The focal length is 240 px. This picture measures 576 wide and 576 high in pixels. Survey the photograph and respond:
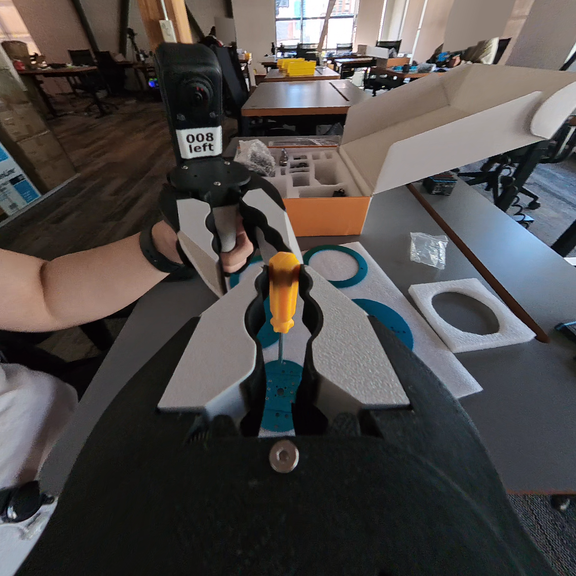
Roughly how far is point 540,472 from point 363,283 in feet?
0.91

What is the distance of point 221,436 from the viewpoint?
0.185 feet

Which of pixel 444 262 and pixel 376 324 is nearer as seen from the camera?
pixel 376 324

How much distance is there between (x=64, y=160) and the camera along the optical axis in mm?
2574

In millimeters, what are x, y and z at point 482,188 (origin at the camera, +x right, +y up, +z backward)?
(1758, 896, -2184)

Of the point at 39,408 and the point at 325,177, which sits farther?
the point at 325,177

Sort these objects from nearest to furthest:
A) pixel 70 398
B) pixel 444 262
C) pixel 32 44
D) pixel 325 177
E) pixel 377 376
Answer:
pixel 377 376 < pixel 70 398 < pixel 444 262 < pixel 325 177 < pixel 32 44

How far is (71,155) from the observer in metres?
3.26

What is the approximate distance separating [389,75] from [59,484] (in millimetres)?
3832

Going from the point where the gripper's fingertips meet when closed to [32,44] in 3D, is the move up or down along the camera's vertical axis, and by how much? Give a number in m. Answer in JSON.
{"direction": "up", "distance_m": 4.829}

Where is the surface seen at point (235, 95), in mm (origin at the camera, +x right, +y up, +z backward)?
(-355, 1310, -1648)

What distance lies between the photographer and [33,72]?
14.367ft

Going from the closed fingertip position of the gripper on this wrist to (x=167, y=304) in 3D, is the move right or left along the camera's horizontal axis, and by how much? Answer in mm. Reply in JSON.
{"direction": "left", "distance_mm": 189}

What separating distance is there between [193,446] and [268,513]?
20 millimetres

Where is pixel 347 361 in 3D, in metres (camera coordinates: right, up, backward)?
(0.019, -0.023, -0.076)

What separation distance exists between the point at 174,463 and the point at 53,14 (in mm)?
8377

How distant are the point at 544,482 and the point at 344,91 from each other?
2.07 m

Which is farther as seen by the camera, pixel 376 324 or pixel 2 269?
pixel 2 269

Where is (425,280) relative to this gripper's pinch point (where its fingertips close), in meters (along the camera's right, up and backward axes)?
(0.238, 0.000, -0.261)

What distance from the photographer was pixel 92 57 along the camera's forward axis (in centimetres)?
493.0

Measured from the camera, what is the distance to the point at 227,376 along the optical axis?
0.07m

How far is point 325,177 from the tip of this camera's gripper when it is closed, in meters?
0.57

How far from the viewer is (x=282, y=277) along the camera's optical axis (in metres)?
0.14

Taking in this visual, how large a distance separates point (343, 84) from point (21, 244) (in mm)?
2701

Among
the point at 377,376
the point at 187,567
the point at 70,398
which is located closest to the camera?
the point at 187,567

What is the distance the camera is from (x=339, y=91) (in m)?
1.64

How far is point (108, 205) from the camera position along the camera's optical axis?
221.2cm
